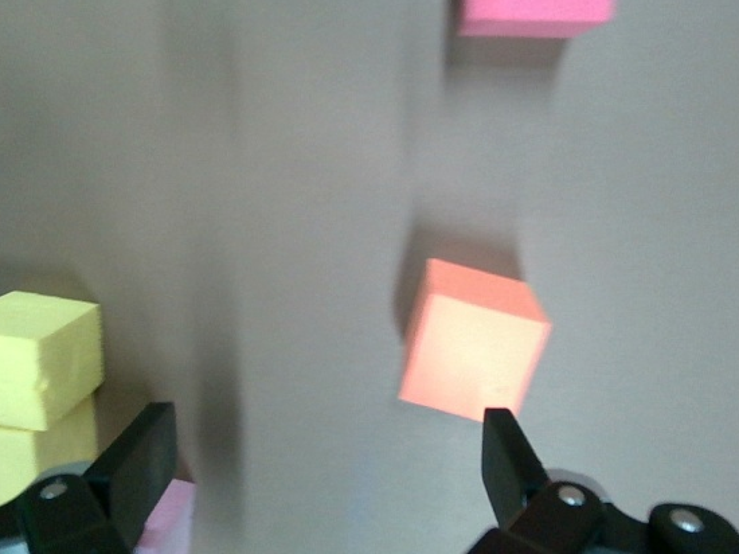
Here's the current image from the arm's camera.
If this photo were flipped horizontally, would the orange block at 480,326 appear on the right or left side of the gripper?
left
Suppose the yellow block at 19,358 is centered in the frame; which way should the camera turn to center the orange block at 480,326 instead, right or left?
right
